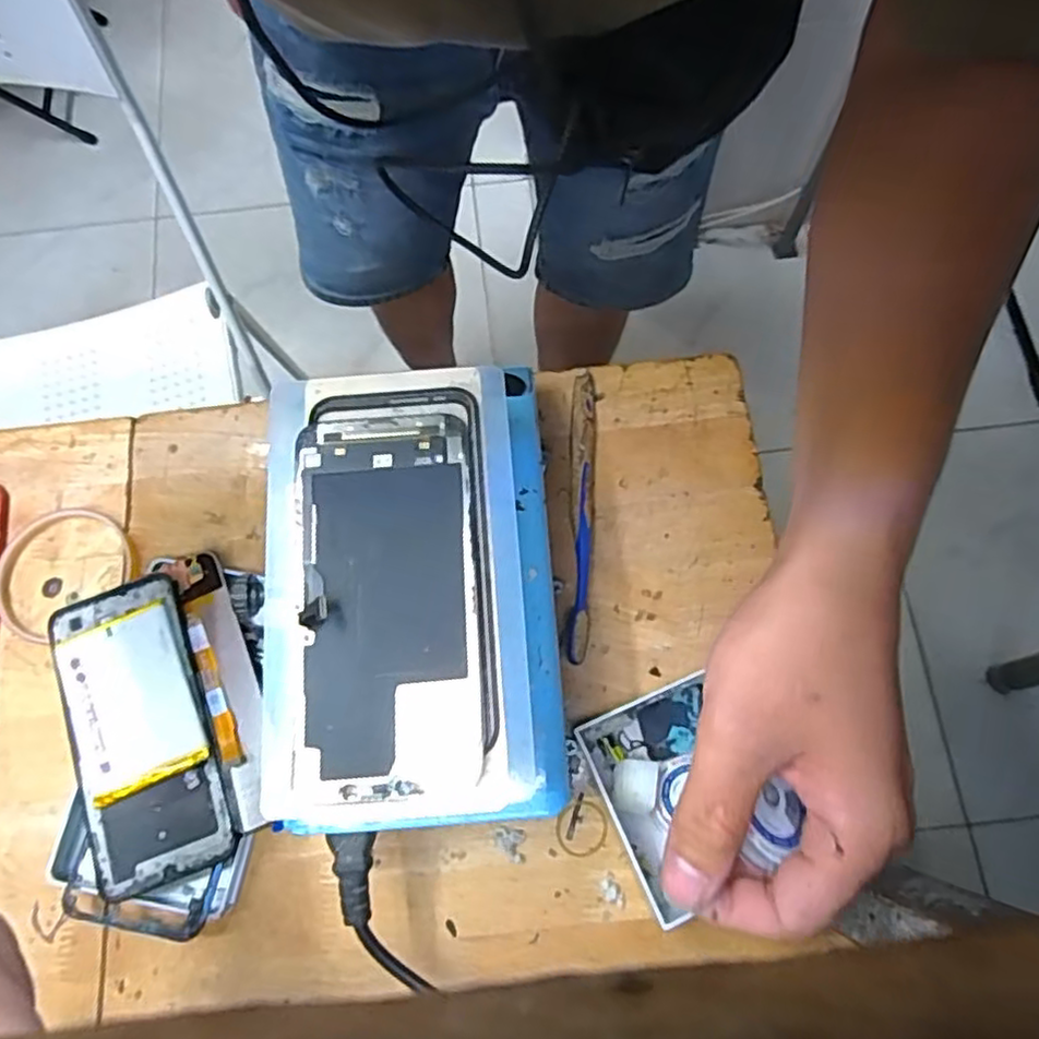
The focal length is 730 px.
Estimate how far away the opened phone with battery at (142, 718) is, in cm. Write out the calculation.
Edges: (109, 591), (171, 884)
Actual span across the view ≈ 16.5 cm
Apparent span = √((171 − 109)² + (884 − 591)²) = 299 px
Distance from the camera = focal length × actual span ÷ apparent span = 730 × 16.5 ÷ 299 = 40.3 cm
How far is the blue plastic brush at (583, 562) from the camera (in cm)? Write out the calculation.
Edges: (584, 461), (574, 664)
Actual span across the view ≈ 12.3 cm
Apparent span = √((584 − 574)² + (664 − 461)²) = 203 px
Distance from the camera = focal length × actual span ÷ apparent span = 730 × 12.3 ÷ 203 = 44.2 cm
